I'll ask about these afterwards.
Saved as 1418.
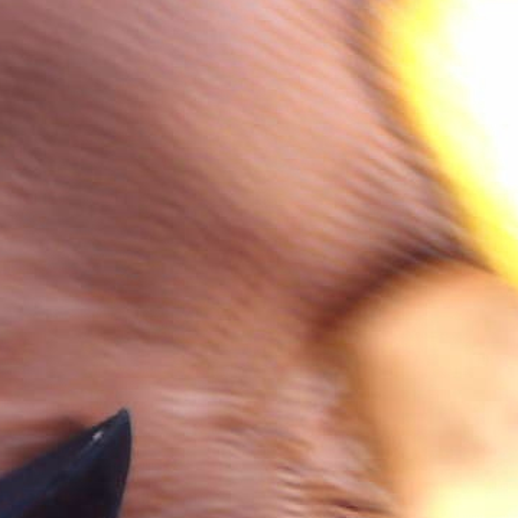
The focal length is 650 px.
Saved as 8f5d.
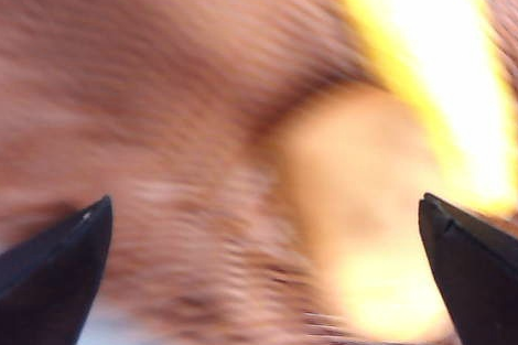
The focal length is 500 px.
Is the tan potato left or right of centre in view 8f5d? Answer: right
